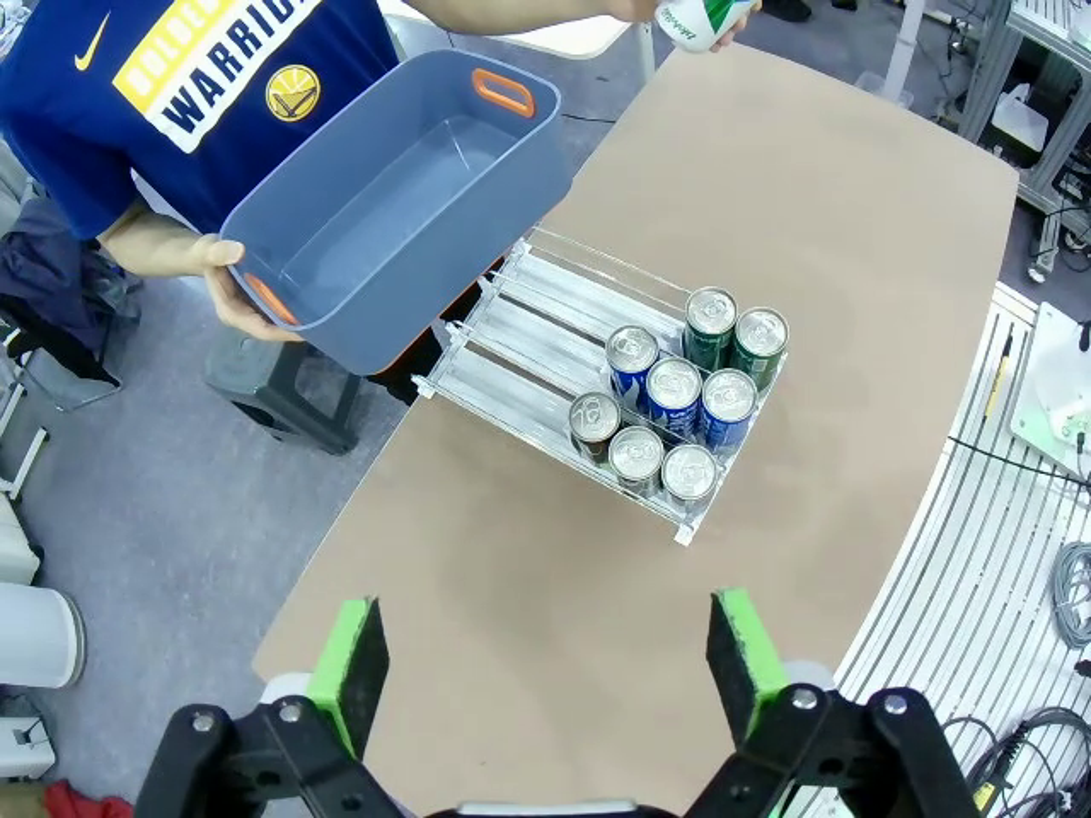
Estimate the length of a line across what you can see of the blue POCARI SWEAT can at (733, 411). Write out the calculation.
Real size ≈ 4.7 cm
Edge pixels: (702, 408), (752, 413)
Size in pixels = √((752 - 702)² + (413 - 408)²) = 50 px
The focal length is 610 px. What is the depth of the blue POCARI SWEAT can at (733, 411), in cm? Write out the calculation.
Depth = focal length × real size / size in pixels = 610 × 4.7 / 50 = 57.3 cm
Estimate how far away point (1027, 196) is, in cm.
143.4
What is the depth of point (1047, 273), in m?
1.35
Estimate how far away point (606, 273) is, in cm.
76.6
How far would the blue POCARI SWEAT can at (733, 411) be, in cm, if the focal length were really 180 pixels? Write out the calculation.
Depth = focal length × real size / size in pixels = 180 × 4.7 / 50 = 16.9 cm
